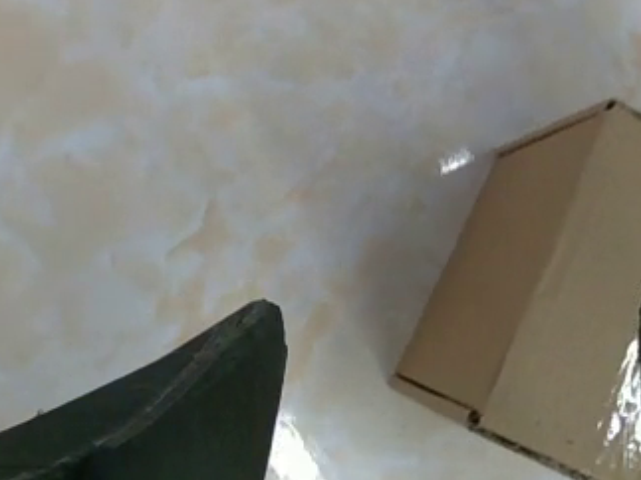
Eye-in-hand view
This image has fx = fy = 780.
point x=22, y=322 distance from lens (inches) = 11.9
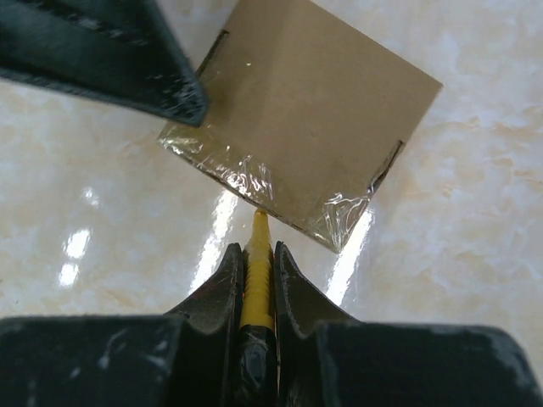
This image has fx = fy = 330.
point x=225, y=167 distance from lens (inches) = 6.7
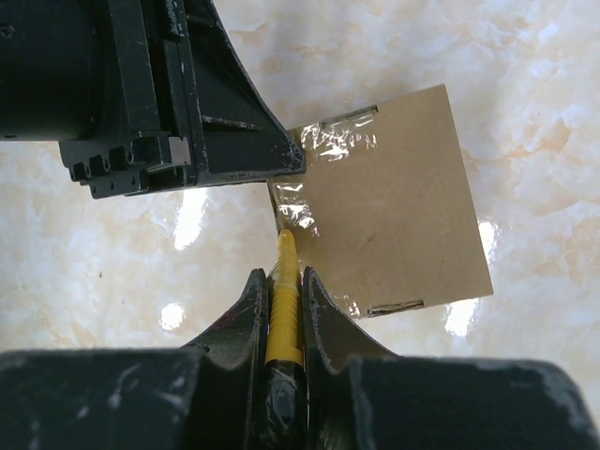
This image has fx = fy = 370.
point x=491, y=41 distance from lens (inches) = 9.1
